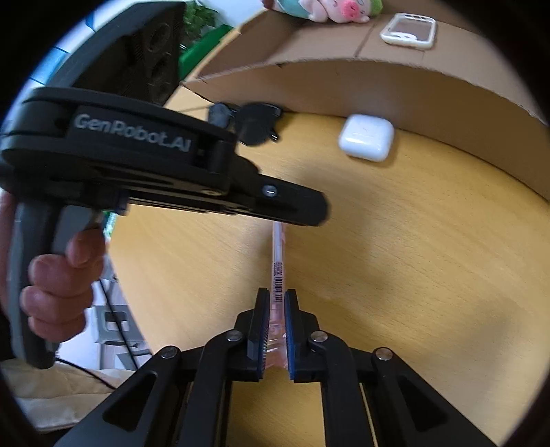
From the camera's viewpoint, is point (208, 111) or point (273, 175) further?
point (208, 111)

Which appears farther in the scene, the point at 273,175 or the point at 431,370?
the point at 273,175

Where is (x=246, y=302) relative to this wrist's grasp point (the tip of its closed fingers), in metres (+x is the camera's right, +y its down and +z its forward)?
(-0.029, 0.022, 0.055)

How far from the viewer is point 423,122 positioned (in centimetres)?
11.8

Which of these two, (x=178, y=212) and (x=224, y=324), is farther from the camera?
(x=178, y=212)

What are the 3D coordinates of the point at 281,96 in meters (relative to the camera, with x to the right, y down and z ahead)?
(0.005, -0.144, 0.181)

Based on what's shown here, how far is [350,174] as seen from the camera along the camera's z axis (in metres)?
0.163

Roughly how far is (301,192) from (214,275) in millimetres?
146

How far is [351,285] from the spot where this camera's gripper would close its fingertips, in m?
0.055

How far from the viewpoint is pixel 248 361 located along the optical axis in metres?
0.067

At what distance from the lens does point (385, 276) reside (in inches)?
5.23

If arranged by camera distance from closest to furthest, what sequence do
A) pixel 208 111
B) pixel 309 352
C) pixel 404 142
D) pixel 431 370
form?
pixel 309 352 → pixel 431 370 → pixel 404 142 → pixel 208 111

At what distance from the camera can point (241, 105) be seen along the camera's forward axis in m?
0.235

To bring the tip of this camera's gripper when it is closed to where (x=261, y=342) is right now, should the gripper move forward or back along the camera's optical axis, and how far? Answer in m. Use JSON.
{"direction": "back", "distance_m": 0.056}

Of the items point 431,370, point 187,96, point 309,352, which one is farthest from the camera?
point 187,96

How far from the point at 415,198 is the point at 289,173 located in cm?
11.6

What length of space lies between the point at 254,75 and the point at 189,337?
0.283 meters

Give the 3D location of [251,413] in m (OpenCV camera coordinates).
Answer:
(-0.024, 0.170, 0.151)

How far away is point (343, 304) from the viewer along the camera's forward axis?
5.63 inches

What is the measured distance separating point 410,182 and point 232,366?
16.6 centimetres

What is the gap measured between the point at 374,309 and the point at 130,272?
1.281 feet

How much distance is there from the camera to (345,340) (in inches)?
5.30

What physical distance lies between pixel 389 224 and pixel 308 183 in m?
0.079

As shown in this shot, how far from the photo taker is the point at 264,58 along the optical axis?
0.880 feet

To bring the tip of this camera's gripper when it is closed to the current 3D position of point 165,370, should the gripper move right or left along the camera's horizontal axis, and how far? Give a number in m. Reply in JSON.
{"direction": "left", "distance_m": 0.039}

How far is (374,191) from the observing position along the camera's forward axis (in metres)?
0.150

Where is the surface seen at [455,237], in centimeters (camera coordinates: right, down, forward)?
(12.8, 0.0, 11.1)
